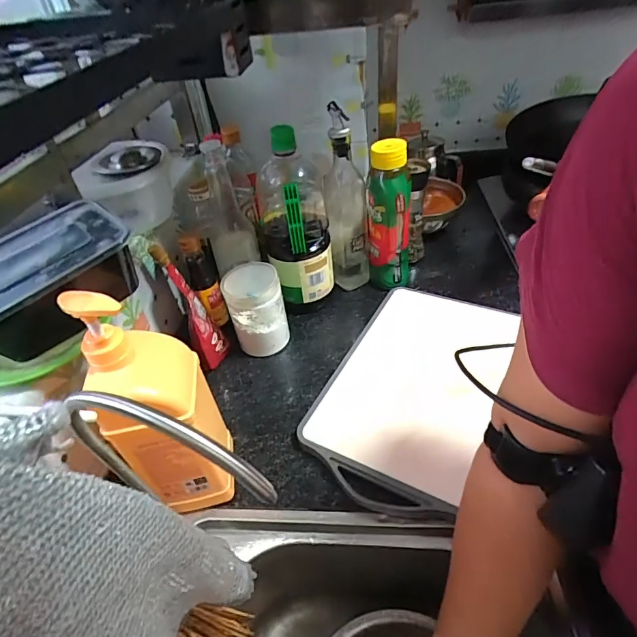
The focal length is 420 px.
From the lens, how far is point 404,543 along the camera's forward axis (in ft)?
1.50

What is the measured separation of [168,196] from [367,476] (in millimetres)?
445

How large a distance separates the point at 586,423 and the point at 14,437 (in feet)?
1.00

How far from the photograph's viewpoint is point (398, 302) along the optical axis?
0.71 metres

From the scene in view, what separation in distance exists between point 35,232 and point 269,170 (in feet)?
1.09

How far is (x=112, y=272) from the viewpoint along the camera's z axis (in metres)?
0.42

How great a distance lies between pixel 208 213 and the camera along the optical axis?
674 millimetres

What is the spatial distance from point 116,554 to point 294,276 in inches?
21.60

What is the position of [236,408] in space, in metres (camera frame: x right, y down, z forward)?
(-0.114, 0.127, 0.594)

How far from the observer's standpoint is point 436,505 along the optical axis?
1.485 ft

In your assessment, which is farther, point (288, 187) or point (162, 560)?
point (288, 187)

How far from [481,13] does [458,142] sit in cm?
35.1

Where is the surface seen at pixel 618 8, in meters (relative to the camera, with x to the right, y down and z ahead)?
(0.533, -0.551, 0.752)

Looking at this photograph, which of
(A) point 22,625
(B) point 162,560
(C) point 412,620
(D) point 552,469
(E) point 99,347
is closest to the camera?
(A) point 22,625

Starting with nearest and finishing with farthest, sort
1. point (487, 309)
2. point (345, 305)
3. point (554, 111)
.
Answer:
1. point (487, 309)
2. point (345, 305)
3. point (554, 111)

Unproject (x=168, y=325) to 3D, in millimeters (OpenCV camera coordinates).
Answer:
(-227, 11, 638)

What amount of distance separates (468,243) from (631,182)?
696mm

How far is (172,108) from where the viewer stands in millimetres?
726

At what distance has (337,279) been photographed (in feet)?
2.56

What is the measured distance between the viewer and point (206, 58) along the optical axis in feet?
1.16

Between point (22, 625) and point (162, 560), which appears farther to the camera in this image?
point (162, 560)

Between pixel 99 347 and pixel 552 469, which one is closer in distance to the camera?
pixel 552 469

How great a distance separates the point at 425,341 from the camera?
2.305ft
